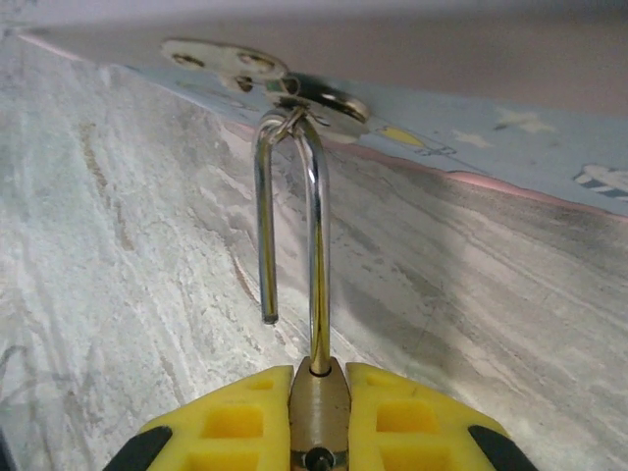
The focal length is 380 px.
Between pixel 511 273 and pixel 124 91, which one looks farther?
pixel 124 91

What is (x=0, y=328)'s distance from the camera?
0.303 meters

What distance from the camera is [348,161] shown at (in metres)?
0.118

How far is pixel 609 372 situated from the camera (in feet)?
0.240

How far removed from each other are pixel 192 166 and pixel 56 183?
0.554ft

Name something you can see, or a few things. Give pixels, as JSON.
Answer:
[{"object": "padlock", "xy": [318, 274]}, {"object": "small metal hasp", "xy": [225, 59]}]

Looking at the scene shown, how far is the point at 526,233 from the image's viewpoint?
0.085 meters

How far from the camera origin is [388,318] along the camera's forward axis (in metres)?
0.103

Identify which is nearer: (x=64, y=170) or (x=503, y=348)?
(x=503, y=348)

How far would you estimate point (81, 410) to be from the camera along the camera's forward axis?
203 millimetres

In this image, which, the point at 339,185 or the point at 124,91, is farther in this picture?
the point at 124,91

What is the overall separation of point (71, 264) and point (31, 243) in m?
0.082

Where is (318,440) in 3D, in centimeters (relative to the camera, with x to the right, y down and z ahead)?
(0.0, 3.3, 6.2)

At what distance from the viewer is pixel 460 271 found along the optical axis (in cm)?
9.3

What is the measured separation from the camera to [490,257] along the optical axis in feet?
0.293

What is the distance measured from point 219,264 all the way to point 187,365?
0.043 m

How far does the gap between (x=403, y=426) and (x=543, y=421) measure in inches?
1.27

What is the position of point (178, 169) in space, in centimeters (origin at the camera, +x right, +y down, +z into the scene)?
(-6.4, -3.0, 17.7)
